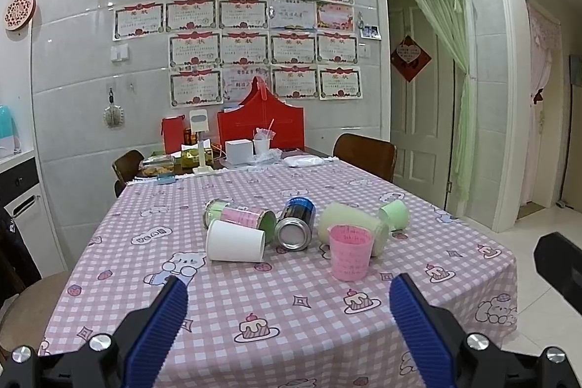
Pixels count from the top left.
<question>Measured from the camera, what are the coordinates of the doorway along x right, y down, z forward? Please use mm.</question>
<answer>(1189, -726, 2415)</answer>
